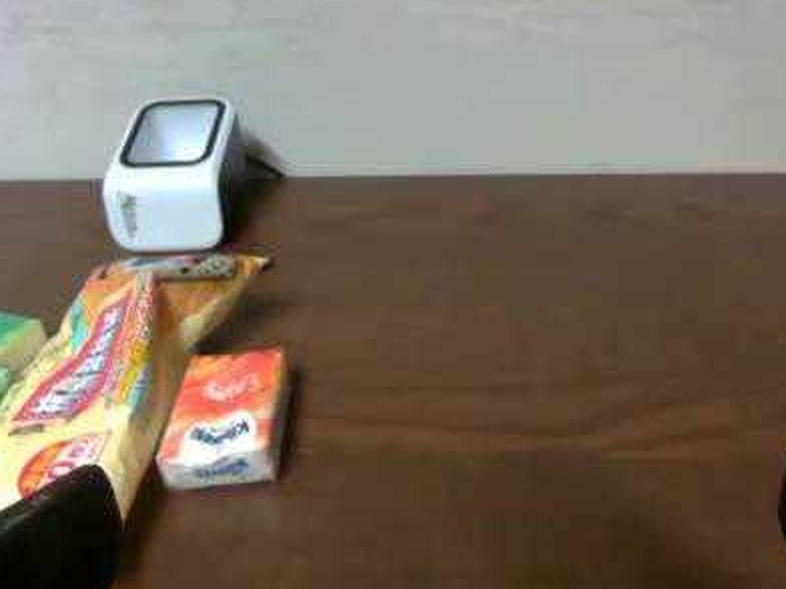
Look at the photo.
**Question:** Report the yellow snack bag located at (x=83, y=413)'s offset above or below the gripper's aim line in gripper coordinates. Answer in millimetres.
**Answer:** The TCP, moving up or down in the end effector's frame to center on the yellow snack bag located at (x=83, y=413), needs to go 108 mm down.

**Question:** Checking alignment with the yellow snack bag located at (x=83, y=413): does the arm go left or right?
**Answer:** For the yellow snack bag located at (x=83, y=413), it's left.

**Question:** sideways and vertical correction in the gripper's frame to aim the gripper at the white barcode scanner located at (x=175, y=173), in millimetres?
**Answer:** The in-plane displacement from the gripper axis to the white barcode scanner located at (x=175, y=173) amounts to 195 mm to the left and 57 mm down.

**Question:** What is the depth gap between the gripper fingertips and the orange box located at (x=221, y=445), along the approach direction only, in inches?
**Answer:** The orange box located at (x=221, y=445) is 6.4 in ahead.

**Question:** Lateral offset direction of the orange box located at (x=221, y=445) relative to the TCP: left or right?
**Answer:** I'd say left.

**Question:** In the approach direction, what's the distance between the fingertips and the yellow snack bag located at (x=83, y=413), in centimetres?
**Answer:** Approximately 17.1 cm.

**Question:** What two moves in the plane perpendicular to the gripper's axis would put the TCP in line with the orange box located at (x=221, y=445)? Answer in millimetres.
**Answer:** The in-plane displacement from the gripper axis to the orange box located at (x=221, y=445) amounts to 98 mm to the left and 119 mm down.

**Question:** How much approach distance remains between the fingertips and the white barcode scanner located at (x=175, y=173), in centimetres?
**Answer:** Around 39.7 cm to go.

